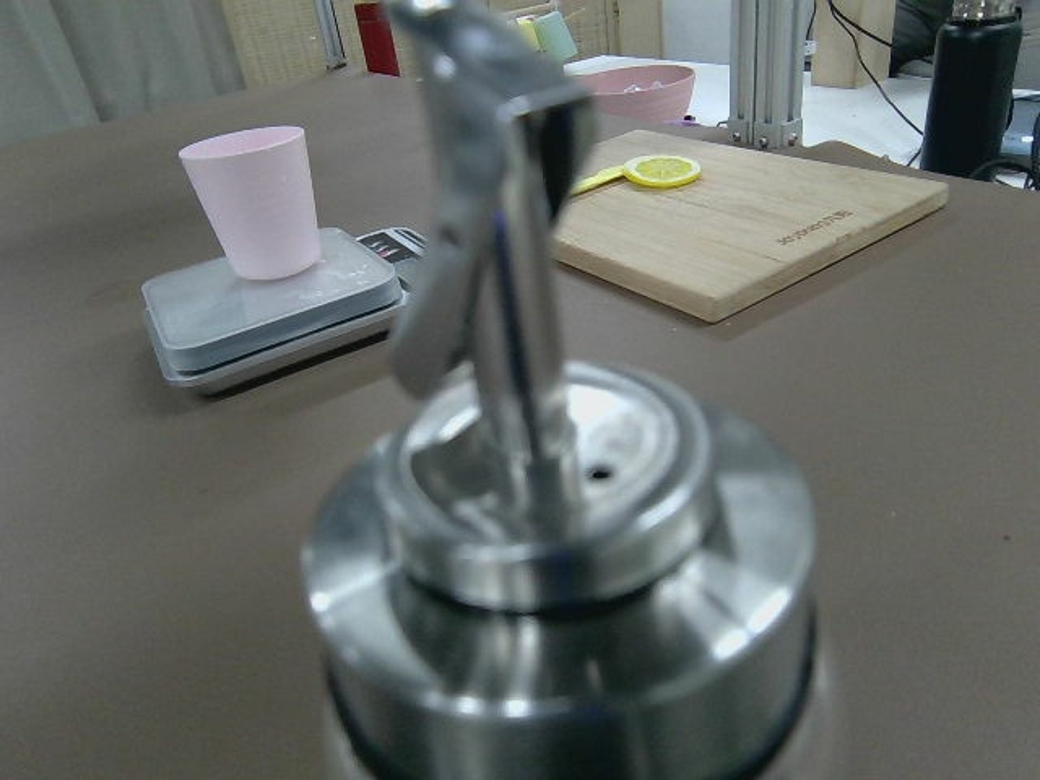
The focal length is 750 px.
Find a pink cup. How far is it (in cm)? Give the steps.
Location: (251, 174)
Edges: (207, 213), (313, 195)
Apparent size = √((313 − 207)² + (213 − 195)²) = 108 px
Physical size ≈ 6.4 cm
Depth = focal length × physical size ÷ apparent size = 750 × 6.4 ÷ 108 = 44.4 cm
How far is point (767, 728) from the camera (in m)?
0.068
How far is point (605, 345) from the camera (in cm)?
43.9
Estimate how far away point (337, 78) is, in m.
1.479
